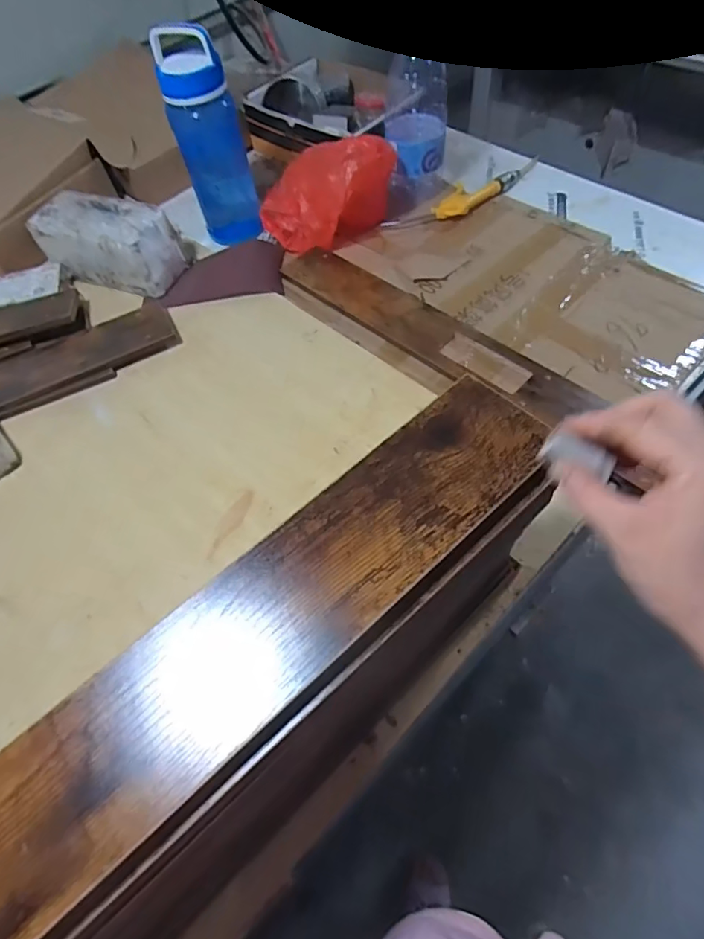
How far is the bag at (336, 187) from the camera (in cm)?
81.2
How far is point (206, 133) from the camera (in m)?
0.762
